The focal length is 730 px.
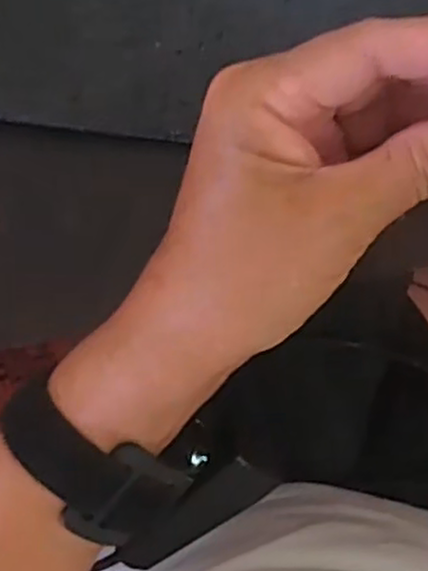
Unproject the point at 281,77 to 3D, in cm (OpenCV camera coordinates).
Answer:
(1.9, -5.8, 20.7)

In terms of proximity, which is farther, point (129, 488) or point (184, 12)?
point (184, 12)

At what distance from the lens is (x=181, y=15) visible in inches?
10.63

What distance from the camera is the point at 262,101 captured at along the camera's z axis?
209 mm

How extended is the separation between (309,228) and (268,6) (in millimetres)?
105

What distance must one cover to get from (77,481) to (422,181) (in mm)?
138

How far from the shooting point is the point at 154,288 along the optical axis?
222 mm

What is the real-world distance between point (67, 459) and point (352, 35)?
0.491 ft

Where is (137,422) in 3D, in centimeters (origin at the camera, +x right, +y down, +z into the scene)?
(-2.4, 4.2, 22.4)

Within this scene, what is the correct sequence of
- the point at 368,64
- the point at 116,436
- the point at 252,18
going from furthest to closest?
1. the point at 252,18
2. the point at 116,436
3. the point at 368,64

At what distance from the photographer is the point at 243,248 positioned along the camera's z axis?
210mm

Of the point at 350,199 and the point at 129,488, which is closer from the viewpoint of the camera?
the point at 350,199

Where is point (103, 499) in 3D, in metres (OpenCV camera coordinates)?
(-0.035, 0.068, 0.229)

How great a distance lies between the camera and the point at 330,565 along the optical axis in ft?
1.062

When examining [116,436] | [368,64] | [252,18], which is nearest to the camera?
[368,64]

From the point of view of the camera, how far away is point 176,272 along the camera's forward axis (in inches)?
8.64

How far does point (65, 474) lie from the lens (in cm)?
22.5

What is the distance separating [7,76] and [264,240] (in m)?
0.125

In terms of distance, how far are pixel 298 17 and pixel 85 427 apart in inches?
6.41

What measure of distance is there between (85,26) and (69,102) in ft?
0.094

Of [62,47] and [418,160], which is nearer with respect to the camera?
[418,160]

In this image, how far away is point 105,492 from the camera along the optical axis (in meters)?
0.229

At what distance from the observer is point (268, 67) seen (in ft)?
0.686
